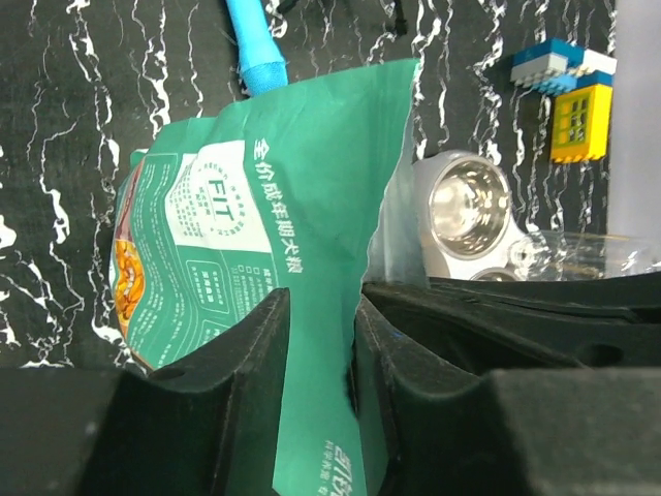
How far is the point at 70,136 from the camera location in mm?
394

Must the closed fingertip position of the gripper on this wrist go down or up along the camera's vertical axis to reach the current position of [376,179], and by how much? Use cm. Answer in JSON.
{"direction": "up", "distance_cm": 4.4}

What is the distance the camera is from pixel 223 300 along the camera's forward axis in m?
0.194

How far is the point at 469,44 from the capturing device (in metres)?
0.553

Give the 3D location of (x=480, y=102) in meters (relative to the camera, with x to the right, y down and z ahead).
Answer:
(0.224, -0.211, 0.571)

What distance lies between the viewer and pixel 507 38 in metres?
0.576

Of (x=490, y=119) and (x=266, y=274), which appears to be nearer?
(x=266, y=274)

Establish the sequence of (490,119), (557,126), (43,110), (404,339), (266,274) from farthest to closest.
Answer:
(557,126), (490,119), (43,110), (266,274), (404,339)

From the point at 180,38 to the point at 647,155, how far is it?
28.53 inches

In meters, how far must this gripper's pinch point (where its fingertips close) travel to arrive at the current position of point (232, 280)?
0.055

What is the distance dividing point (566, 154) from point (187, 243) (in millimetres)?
611

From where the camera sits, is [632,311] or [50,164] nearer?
[632,311]

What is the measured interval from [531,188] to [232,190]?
1.899ft

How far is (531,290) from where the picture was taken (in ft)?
0.399

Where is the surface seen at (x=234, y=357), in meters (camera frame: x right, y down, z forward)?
(-0.019, 0.022, 0.085)

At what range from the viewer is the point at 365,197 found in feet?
0.484

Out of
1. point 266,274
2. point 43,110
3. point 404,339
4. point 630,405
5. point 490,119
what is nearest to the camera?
point 630,405

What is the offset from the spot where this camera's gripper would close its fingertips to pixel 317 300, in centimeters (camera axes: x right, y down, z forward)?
(0.0, 0.1, 1.2)

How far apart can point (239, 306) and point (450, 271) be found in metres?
0.388

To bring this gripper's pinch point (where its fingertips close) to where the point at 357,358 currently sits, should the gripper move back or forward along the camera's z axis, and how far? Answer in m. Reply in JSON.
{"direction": "back", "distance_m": 0.018}

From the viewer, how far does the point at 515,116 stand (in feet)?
1.960

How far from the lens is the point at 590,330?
0.101 meters

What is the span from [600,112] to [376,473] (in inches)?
26.20

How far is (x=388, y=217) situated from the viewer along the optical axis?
0.476 feet

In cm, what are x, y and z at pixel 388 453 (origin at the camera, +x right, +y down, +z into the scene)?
(1.2, 3.7, 7.3)

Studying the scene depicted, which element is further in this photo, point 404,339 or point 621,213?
point 621,213

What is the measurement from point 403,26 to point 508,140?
0.232 meters
